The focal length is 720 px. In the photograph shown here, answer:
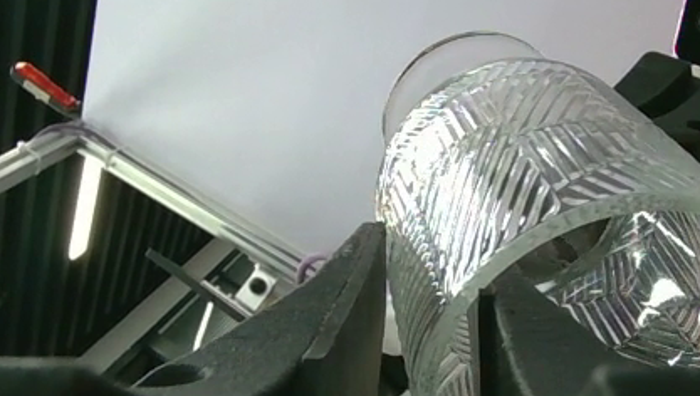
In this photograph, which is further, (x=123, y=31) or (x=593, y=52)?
(x=123, y=31)

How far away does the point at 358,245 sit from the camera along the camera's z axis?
0.13 m

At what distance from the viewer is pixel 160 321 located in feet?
15.88

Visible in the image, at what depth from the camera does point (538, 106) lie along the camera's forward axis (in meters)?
0.15

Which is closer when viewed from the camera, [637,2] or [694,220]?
[694,220]

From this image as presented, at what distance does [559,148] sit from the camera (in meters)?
0.14

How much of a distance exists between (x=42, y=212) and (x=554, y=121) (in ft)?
12.03

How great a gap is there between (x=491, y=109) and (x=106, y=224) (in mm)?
4145

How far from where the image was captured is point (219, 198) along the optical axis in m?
1.06

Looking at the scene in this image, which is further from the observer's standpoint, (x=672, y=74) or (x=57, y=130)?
(x=57, y=130)

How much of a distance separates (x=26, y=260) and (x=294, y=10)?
3.13 meters

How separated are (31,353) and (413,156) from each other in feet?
14.14

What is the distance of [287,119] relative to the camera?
0.94 m

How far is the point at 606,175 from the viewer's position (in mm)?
127

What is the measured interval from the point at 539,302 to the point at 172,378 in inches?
1.98

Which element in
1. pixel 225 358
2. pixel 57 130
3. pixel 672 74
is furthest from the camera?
pixel 57 130

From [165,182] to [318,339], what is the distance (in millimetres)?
1013

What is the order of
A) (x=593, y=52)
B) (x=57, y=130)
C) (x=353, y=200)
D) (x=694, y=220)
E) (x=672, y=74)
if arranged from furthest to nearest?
(x=57, y=130) → (x=353, y=200) → (x=593, y=52) → (x=672, y=74) → (x=694, y=220)

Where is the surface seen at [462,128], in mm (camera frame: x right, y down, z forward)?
(26, -16, 161)

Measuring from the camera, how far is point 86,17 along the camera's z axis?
290.8cm

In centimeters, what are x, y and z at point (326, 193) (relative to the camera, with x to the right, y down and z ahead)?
(-2.7, -0.7, 97.2)

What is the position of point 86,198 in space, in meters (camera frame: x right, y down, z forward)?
(-1.268, -0.005, 3.767)

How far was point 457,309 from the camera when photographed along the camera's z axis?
5.07 inches
